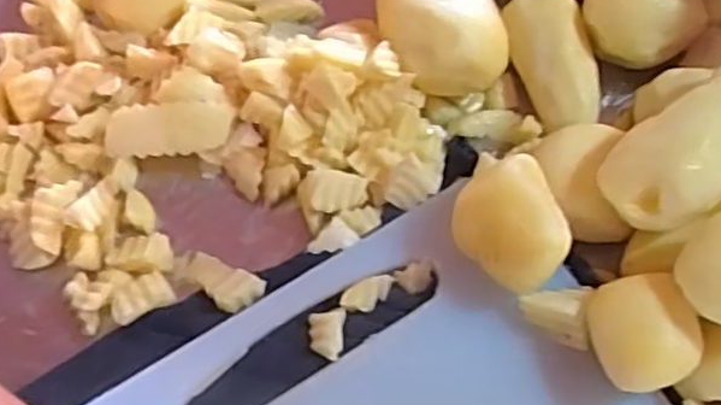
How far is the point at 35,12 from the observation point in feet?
1.654

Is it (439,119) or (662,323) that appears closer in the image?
(662,323)

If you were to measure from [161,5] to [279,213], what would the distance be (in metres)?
0.138

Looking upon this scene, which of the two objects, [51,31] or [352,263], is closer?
[352,263]

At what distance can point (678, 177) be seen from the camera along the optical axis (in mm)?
402

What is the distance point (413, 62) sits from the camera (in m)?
0.466

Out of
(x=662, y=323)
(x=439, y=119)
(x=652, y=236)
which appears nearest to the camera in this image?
(x=662, y=323)

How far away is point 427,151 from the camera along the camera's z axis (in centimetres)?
46.6

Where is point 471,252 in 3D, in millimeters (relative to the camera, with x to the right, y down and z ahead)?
(58, 26, 431)

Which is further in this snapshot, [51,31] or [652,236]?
[51,31]

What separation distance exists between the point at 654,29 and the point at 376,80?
168mm

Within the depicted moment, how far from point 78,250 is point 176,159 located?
73 mm

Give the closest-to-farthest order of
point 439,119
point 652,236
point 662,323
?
point 662,323
point 652,236
point 439,119

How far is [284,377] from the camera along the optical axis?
1.390 ft

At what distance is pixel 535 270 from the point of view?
1.357 feet

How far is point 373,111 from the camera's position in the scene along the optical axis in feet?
1.507

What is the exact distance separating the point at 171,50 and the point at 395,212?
0.157 metres

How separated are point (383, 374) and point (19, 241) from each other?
20.6 centimetres

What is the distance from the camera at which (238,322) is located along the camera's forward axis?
427mm

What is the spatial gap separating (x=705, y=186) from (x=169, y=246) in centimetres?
28.0

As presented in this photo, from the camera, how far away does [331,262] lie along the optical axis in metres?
0.441

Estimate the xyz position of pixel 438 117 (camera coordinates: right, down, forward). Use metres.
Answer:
(0.047, -0.050, 0.490)

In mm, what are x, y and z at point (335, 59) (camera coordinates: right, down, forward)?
(-14, -78, 454)
